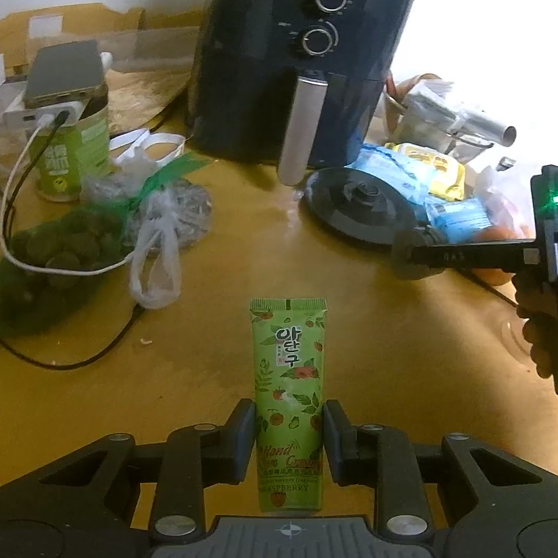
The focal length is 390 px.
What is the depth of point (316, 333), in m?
0.128
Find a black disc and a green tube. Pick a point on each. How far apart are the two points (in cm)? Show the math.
Black disc: pixel (350, 200), depth ≈ 38.3 cm
Green tube: pixel (288, 328), depth ≈ 12.7 cm
Gap across the image ≈ 14.0 cm
Depth gap = 38.3 − 12.7 = 25.6 cm
Straight-line distance = √(gap across the image² + depth gap²) = √(14.0² + 25.6²) = 29.2 cm
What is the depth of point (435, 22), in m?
0.404
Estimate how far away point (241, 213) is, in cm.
39.0
